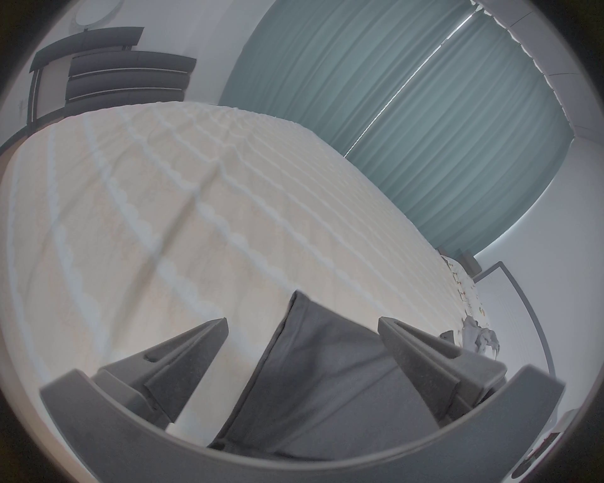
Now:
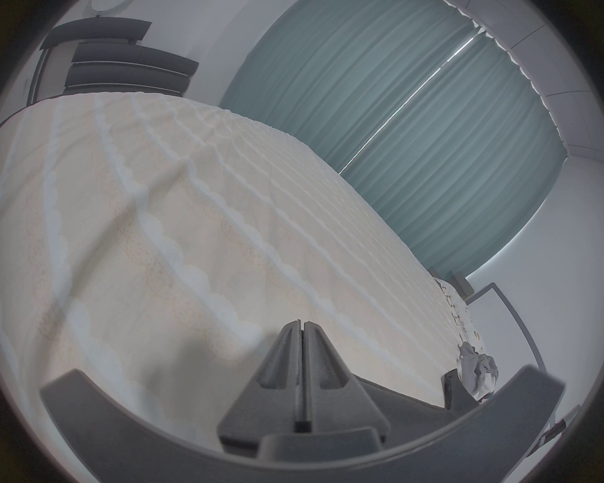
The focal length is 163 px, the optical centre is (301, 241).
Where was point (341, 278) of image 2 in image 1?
[340, 244]
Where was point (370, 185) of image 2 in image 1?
[375, 167]
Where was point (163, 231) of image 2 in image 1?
[215, 212]
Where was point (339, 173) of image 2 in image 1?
[344, 156]
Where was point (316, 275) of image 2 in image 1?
[320, 241]
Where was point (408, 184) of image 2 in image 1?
[413, 164]
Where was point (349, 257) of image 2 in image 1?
[349, 230]
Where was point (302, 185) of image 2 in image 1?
[307, 172]
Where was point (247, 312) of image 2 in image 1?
[274, 260]
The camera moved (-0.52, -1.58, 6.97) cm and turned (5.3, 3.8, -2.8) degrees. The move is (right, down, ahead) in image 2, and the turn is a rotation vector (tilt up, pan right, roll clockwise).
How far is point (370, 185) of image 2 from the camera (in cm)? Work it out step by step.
In image 1: (375, 167)
Lens distortion: too large to triangulate
Depth ≈ 137.1 cm
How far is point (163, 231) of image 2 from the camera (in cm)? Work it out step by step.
In image 1: (215, 212)
Lens distortion: too large to triangulate
Depth ≈ 10.3 cm
